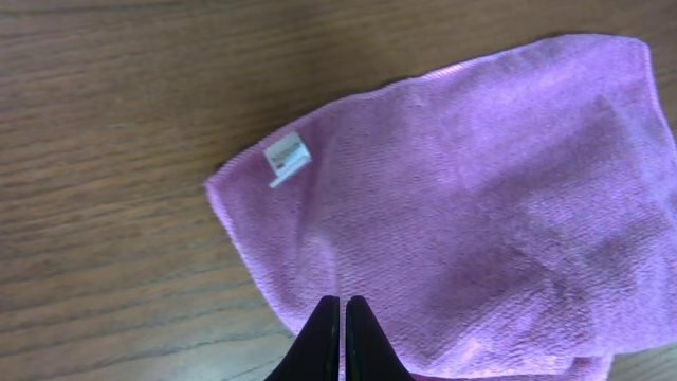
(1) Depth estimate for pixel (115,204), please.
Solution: 6.6in
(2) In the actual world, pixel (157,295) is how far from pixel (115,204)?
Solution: 1.9in
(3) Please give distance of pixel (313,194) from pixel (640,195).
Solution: 7.2in
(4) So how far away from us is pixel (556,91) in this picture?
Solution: 8.3in
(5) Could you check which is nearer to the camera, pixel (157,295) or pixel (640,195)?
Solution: Pixel (157,295)
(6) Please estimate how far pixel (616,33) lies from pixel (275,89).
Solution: 9.1in
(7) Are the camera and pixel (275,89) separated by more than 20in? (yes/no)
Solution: No
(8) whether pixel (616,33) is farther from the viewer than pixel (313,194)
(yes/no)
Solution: Yes
